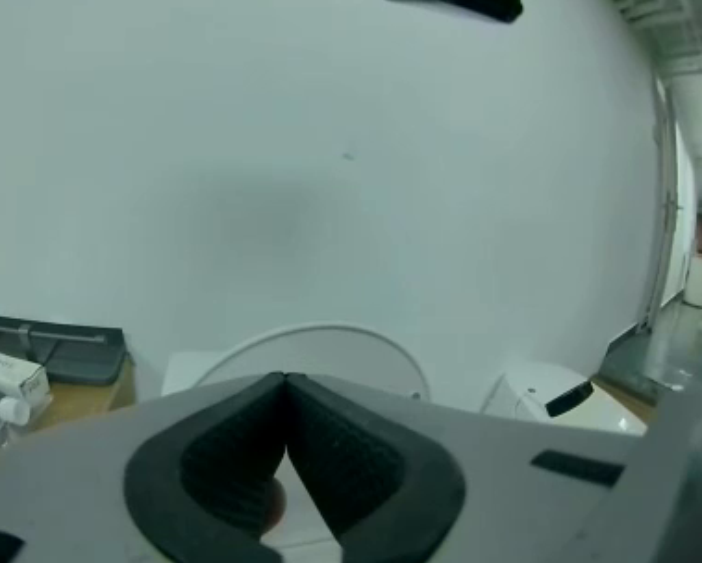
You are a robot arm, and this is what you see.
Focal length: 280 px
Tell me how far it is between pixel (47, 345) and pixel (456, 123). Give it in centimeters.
92.0 cm.

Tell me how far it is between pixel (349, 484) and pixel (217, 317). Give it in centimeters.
43.3 cm.

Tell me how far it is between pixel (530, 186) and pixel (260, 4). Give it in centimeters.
77.8 cm.

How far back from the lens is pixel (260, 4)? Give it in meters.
0.324 m.

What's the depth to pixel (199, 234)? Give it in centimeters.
39.6 cm.

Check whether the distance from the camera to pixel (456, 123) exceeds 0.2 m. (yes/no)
Yes.

